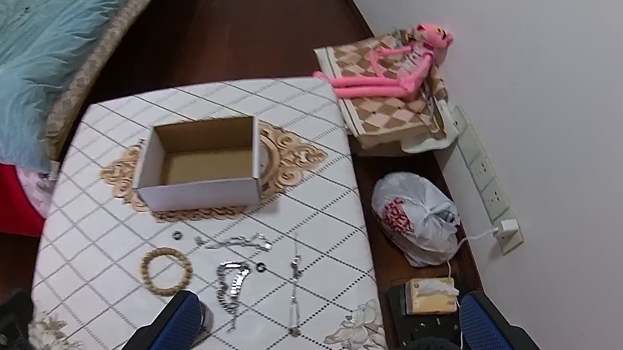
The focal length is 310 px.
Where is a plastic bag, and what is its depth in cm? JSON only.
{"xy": [420, 219], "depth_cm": 77.6}
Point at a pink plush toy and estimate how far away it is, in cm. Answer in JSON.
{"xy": [428, 36], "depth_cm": 78.7}
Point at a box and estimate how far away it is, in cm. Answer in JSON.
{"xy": [205, 163], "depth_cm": 47.9}
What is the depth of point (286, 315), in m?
0.379
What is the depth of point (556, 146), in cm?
50.0
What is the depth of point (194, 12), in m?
1.603
